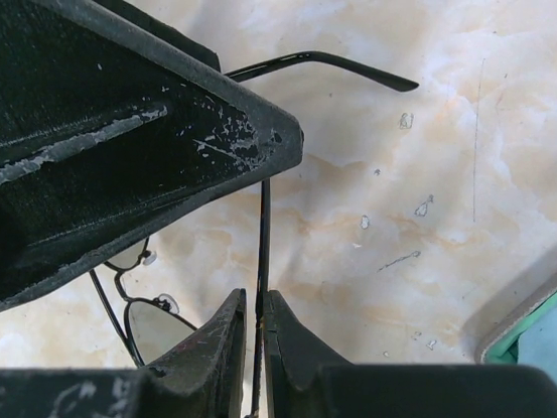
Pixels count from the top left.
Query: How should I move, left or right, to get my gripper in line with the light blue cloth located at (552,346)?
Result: right
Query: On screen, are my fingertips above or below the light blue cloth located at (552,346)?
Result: above
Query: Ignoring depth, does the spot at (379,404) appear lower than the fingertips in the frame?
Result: yes
